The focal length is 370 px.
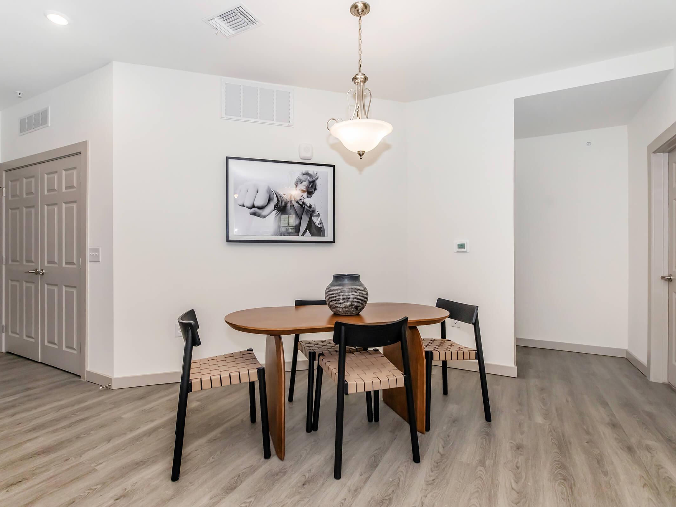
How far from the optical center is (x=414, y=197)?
385 cm

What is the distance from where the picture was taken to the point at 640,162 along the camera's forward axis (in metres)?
3.70

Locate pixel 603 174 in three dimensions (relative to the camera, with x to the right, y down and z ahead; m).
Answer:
(2.89, -0.87, 4.16)

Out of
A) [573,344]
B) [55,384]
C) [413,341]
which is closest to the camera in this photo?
[413,341]

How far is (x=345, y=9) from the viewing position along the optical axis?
7.78ft

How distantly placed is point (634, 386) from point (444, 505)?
2503 millimetres

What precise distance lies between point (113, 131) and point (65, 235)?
3.66 ft

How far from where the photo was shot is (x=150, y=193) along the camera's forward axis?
3.05 meters

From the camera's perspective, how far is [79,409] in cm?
253

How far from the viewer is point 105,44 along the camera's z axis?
8.90 feet

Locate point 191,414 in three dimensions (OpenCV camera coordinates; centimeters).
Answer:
(-100, 110, 248)

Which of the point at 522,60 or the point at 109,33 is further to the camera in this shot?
the point at 522,60

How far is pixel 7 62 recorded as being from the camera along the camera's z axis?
2.93 metres

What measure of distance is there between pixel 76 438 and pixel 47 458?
20 centimetres

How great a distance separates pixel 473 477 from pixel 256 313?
4.93 feet

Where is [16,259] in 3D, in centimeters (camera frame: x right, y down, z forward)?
(-339, 6, 373)

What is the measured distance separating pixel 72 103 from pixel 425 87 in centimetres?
326

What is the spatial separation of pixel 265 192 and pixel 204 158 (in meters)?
0.60

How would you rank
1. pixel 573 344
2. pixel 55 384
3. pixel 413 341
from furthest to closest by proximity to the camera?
pixel 573 344 > pixel 55 384 > pixel 413 341

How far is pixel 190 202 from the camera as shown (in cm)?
316

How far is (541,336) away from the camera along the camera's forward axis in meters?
4.44

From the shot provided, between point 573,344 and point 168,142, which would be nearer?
point 168,142

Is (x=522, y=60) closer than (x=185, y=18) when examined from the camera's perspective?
No
